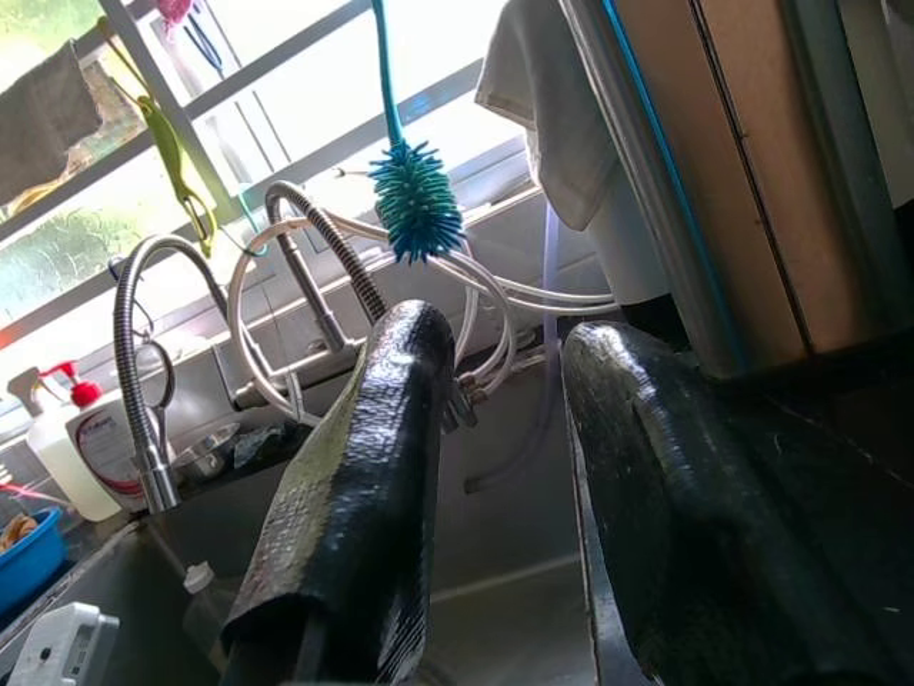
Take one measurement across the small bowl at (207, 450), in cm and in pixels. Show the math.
Real span ≈ 3.9 cm
Edge pixels: (200, 439), (222, 472)
Span in pixels = √((222 - 200)² + (472 - 439)²) = 40 px
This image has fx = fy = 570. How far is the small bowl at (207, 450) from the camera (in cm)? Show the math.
Depth = focal length · real span / span in pixels = 570 · 3.9 / 40 = 55.6 cm
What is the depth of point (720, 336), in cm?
30.1
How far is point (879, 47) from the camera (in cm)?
24.3
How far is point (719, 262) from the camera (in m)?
0.285
